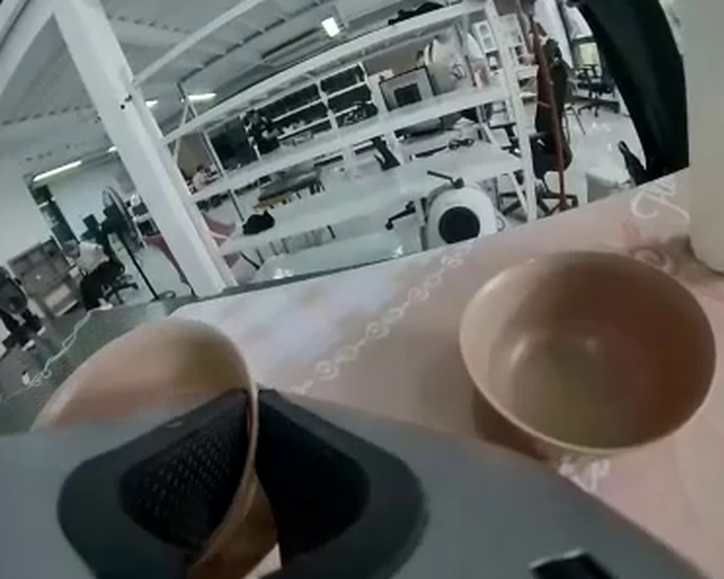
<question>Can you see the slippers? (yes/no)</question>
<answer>no</answer>
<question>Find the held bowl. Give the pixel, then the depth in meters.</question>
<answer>(149,371), 0.11 meters</answer>
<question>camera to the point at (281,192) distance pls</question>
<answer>2.35 meters</answer>
